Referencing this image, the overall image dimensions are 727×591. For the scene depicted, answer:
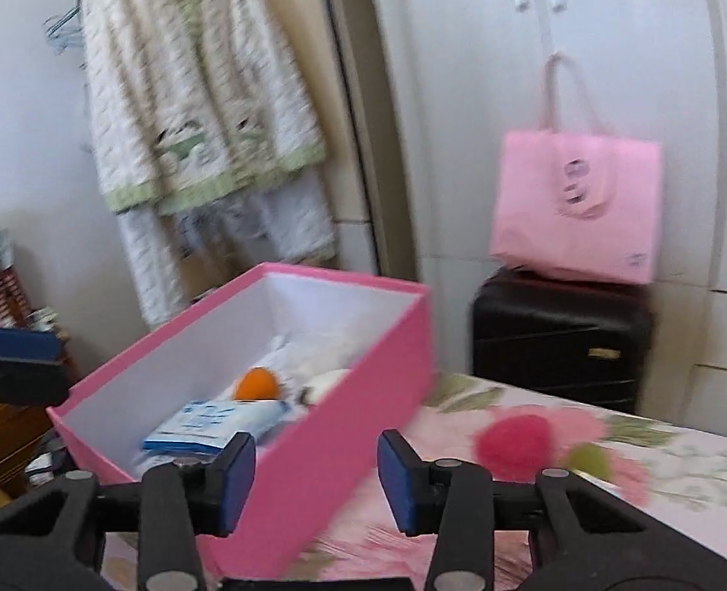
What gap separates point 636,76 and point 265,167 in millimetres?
859

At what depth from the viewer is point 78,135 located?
1.33m

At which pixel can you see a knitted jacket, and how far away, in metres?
(189, 85), 0.958 metres

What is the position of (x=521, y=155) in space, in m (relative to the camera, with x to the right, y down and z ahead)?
(0.304, -0.268, 0.874)

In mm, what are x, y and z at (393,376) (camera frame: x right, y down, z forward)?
(25, 66, 392)

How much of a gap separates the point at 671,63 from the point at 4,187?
1726mm

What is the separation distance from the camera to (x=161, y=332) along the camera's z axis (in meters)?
0.43

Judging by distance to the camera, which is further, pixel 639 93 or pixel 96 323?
pixel 96 323

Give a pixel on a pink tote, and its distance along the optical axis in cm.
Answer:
[578, 210], 81.4 cm

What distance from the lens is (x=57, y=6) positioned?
3.723ft

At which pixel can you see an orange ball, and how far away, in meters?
(258, 384), 0.459 meters

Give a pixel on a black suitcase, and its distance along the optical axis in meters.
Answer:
(562, 342), 0.827 meters

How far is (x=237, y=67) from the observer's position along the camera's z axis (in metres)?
1.06

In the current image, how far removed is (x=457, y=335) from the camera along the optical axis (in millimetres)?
1224

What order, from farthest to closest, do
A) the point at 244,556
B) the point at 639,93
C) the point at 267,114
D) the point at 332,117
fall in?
the point at 332,117 → the point at 267,114 → the point at 639,93 → the point at 244,556

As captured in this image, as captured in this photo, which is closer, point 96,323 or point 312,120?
point 312,120

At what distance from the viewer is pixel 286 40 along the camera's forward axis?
109.7 cm

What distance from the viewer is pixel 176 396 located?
449 mm

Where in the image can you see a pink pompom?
(513, 440)

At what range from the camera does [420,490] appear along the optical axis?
0.10 meters

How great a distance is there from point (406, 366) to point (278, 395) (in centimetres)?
13.7

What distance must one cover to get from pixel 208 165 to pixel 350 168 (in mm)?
415

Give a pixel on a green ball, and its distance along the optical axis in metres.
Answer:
(588,459), 0.318 metres
